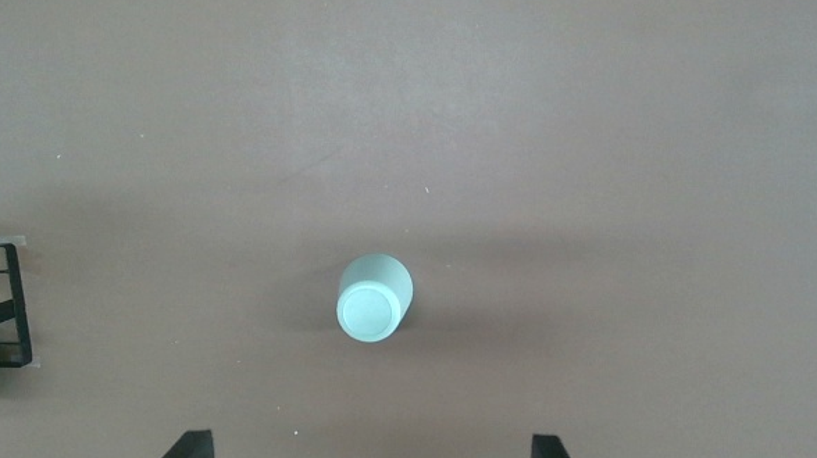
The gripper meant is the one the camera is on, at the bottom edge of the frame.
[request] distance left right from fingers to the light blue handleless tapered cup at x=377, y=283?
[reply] 1.8 cm to the left
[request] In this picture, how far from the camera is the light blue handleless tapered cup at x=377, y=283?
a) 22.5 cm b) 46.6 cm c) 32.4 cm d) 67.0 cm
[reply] b
